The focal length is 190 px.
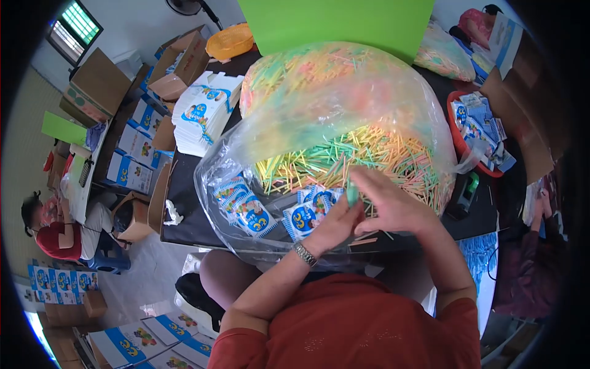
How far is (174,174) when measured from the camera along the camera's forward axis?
53.2cm

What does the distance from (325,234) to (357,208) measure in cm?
7.6

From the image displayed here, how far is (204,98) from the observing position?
1.810 feet

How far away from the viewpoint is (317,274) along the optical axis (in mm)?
470

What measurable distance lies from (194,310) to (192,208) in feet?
1.627

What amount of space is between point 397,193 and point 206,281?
1.457 ft

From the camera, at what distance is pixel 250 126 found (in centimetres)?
39.7

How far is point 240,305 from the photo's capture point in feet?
0.904

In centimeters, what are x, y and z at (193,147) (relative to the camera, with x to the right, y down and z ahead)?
(-29.3, -13.4, 52.7)

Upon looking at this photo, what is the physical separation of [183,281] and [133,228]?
0.734 m

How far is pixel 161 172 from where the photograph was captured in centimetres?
85.5

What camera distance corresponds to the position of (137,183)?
45.39 inches

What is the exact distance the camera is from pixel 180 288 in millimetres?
573

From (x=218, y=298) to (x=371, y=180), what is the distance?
0.424m

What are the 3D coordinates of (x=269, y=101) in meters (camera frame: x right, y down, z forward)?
(-0.042, -0.210, 0.409)

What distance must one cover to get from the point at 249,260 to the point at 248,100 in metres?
0.402

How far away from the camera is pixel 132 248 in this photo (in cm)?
115.1

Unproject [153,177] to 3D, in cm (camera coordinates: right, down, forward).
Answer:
(-113.7, -10.8, 130.7)

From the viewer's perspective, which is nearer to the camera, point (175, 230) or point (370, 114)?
point (370, 114)
